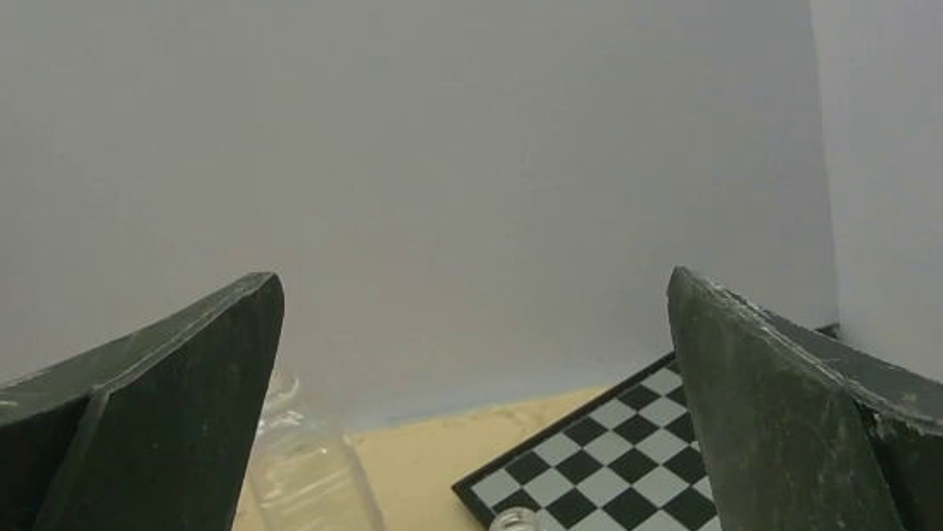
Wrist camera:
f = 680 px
Need to know: does aligning with the small bottle at (309, 481) require a leftward move of the jaws? Return JSON. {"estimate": true}
What's the forward offset of the small bottle at (309, 481) from the fingertips along the tool axis? I need it in centimeters. Return JSON. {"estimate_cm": 7.7}
